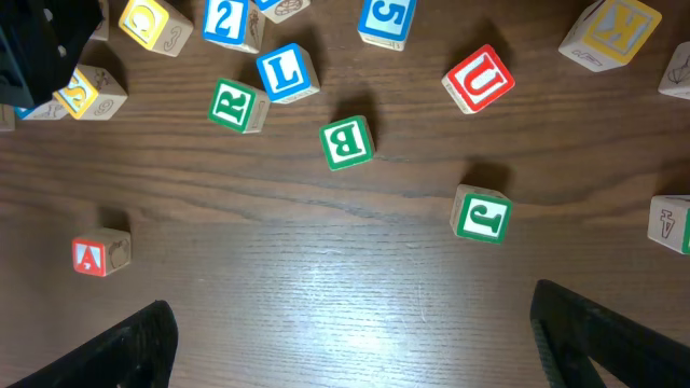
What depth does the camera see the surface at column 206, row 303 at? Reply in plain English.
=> The camera's distance to the surface at column 206, row 303 comes out to 30.9 centimetres.
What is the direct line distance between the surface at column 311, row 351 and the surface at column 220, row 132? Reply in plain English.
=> The surface at column 311, row 351 and the surface at column 220, row 132 are 19.9 centimetres apart.
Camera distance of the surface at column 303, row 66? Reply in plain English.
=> The surface at column 303, row 66 sits 22.4 centimetres from the camera.
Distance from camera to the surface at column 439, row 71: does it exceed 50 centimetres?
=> Nope.
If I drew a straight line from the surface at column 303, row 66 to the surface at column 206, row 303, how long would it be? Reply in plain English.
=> distance from the surface at column 303, row 66 to the surface at column 206, row 303 is roughly 22.0 centimetres
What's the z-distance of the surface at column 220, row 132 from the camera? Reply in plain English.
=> The camera sees the surface at column 220, row 132 at a depth of 27.5 centimetres.
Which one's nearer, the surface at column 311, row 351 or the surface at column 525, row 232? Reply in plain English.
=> Of the two, the surface at column 311, row 351 and the surface at column 525, row 232, the one nearest the camera is the surface at column 525, row 232.
